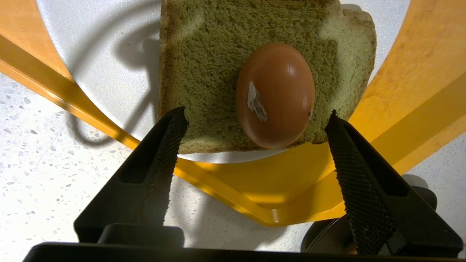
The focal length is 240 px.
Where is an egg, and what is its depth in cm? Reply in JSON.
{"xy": [275, 95], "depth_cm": 10.7}
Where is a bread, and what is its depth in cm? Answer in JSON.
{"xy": [204, 65], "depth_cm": 12.8}
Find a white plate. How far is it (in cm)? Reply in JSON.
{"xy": [91, 54], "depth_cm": 12.1}
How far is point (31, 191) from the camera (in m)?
0.176
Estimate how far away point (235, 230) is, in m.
0.271
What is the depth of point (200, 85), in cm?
13.4
